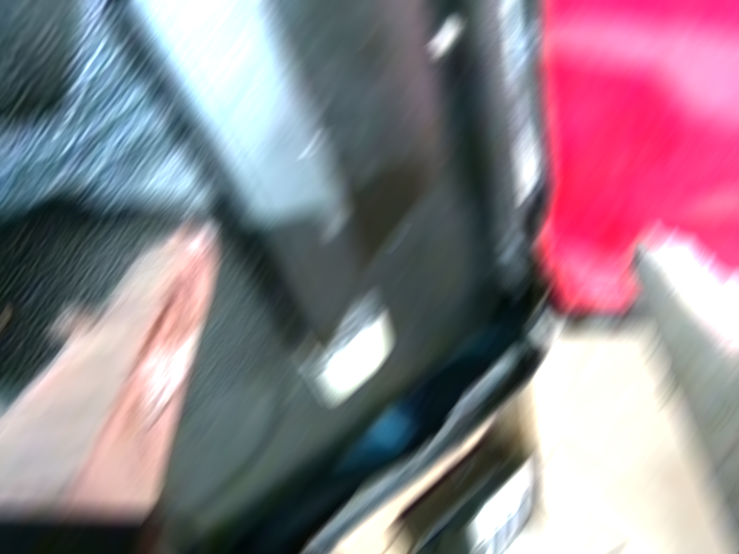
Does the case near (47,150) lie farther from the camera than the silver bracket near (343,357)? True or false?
False
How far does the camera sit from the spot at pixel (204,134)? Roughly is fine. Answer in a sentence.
I'd estimate 153 millimeters.
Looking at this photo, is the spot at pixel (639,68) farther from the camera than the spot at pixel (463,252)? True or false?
False
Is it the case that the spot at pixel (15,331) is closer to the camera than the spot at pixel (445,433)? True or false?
True
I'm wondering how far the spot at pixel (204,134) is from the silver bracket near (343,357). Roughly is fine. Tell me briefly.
Approximately 105 millimeters.
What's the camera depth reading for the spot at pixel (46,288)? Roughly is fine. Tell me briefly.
149 millimeters.
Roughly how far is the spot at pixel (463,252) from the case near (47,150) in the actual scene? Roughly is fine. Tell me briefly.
Around 156 millimeters.
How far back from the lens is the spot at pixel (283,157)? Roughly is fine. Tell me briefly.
Roughly 170 millimeters.
